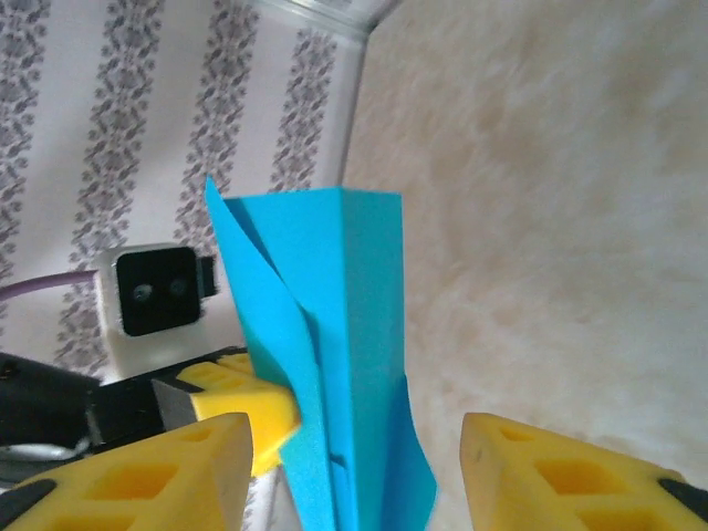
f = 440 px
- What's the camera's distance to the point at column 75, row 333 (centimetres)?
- 63.0 centimeters.
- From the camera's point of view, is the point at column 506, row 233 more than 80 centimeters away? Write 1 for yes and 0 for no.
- 0
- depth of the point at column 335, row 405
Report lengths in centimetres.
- 15.0 centimeters.
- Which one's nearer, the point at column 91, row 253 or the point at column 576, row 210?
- The point at column 576, row 210.
